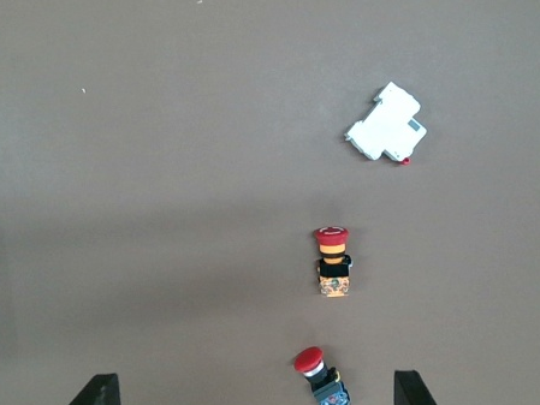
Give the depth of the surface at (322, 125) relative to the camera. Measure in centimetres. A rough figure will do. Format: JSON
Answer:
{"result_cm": 54}
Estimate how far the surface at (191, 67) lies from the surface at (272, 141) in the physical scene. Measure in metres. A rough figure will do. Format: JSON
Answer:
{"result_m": 0.12}
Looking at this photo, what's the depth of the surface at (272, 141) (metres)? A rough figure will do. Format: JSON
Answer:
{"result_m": 0.54}
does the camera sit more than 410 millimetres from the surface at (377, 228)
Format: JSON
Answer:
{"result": true}
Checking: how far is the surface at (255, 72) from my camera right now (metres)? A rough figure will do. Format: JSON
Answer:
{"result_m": 0.53}
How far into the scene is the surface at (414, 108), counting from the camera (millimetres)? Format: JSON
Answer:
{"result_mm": 499}
